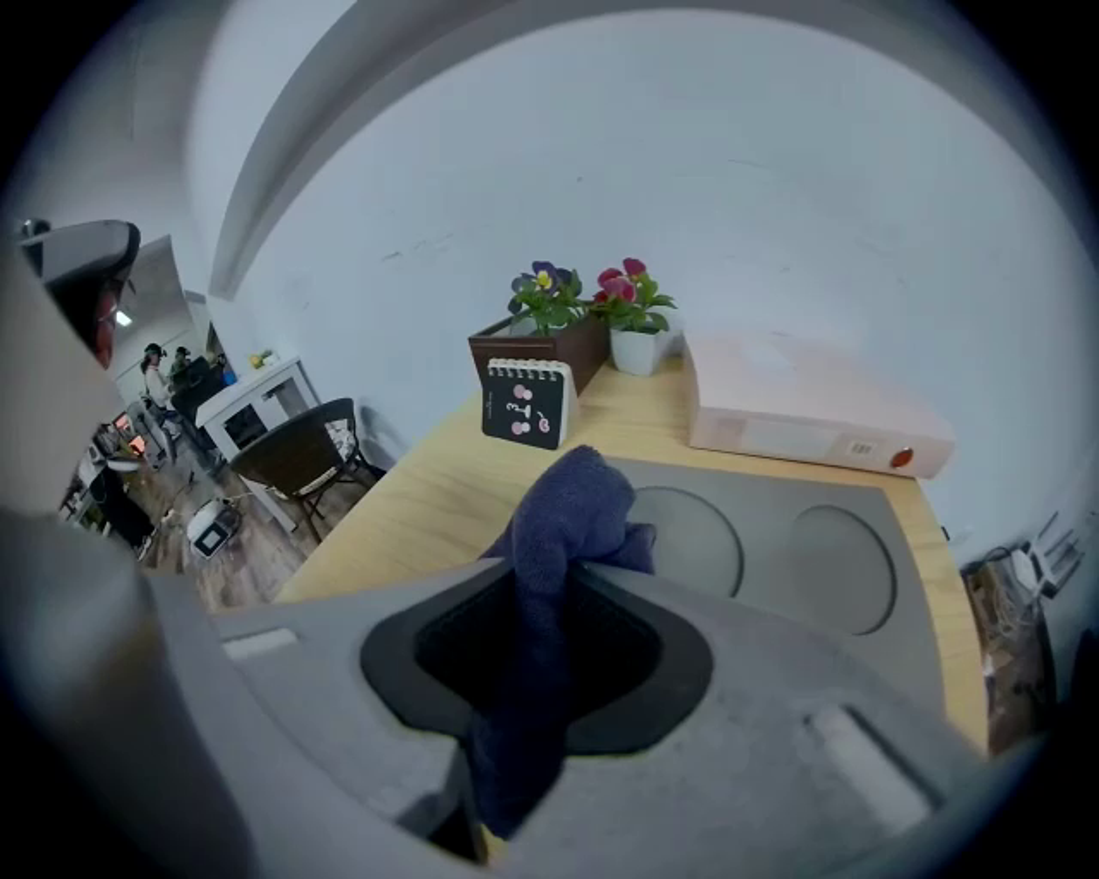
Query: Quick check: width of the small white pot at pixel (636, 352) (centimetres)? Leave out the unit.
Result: 7.0
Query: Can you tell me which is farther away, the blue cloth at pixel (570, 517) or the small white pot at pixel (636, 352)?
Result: small white pot
